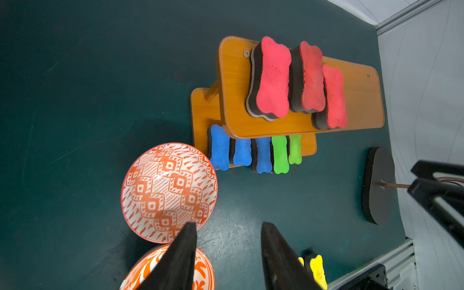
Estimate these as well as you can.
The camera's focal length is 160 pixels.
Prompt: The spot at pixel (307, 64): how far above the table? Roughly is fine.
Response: Measured up from the table, the spot at pixel (307, 64) is at 164 mm.

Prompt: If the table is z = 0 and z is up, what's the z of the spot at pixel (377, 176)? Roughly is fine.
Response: Relative to the table, the height of the spot at pixel (377, 176) is 20 mm.

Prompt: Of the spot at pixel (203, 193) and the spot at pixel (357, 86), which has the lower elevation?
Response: The one that's lower is the spot at pixel (203, 193).

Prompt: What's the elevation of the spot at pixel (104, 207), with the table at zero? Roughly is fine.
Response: Measured up from the table, the spot at pixel (104, 207) is at 0 mm.

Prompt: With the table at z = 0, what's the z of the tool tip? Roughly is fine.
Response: To bring its tips level with the table, the hand must descend 186 mm.

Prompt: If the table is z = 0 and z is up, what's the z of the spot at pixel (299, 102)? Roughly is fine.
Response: Measured up from the table, the spot at pixel (299, 102) is at 160 mm.

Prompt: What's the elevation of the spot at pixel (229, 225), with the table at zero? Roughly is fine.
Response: Relative to the table, the height of the spot at pixel (229, 225) is 0 mm.

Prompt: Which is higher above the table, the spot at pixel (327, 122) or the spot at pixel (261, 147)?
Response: The one that's higher is the spot at pixel (327, 122).

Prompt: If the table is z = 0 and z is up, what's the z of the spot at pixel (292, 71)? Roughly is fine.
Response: Measured up from the table, the spot at pixel (292, 71) is at 153 mm.

